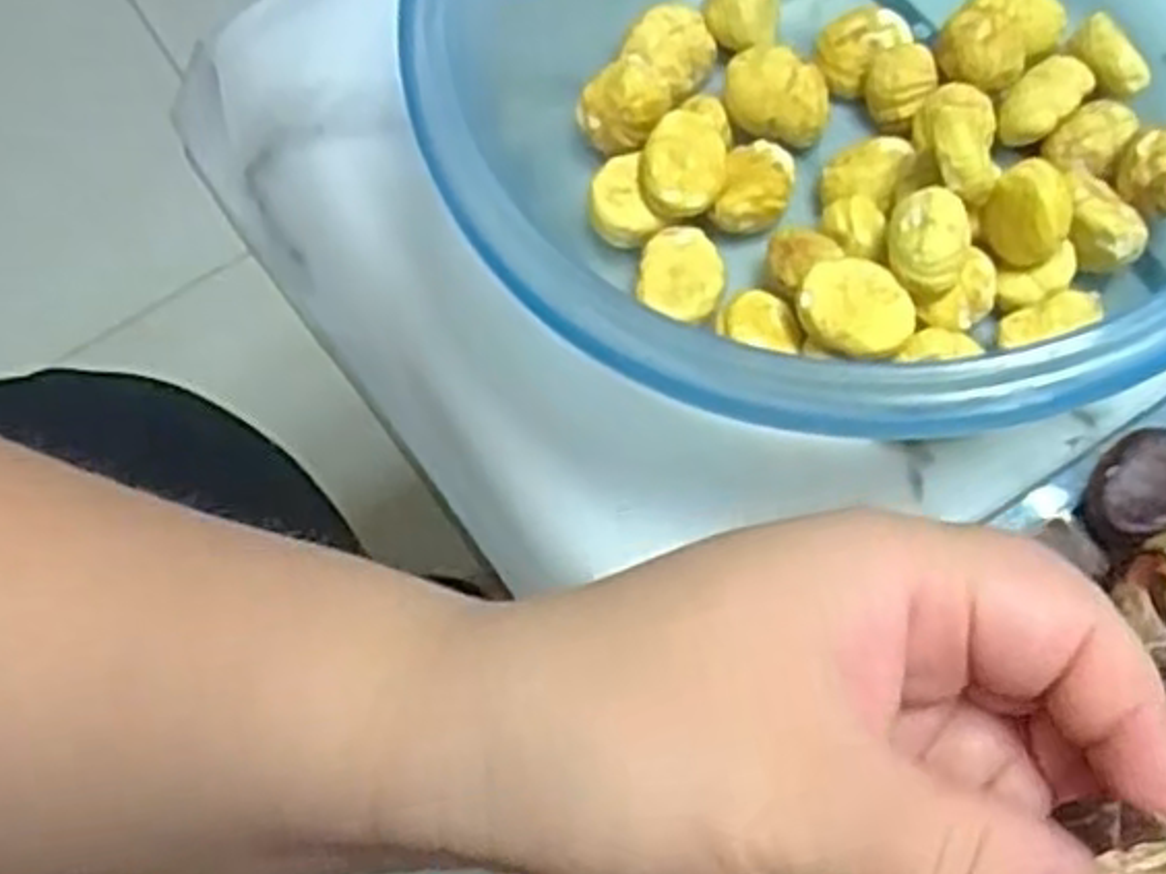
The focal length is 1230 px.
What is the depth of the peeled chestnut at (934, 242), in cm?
30.7
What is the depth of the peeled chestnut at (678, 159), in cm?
33.3
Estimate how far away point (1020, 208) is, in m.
0.30
